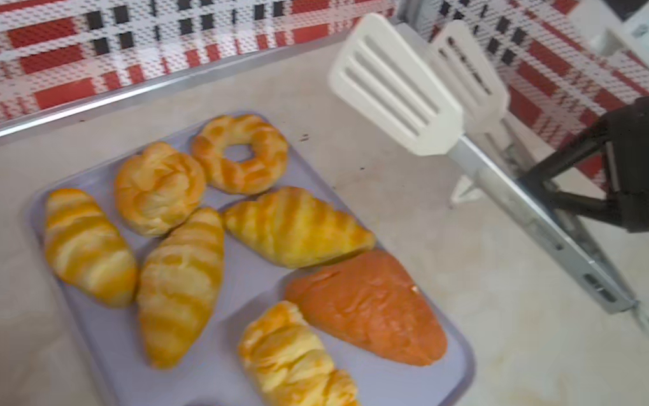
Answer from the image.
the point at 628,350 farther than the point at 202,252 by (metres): 0.058
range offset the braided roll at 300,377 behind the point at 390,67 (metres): 0.061
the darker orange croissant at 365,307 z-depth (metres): 0.362
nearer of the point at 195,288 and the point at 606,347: point at 195,288
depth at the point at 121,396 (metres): 0.336
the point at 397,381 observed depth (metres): 0.375
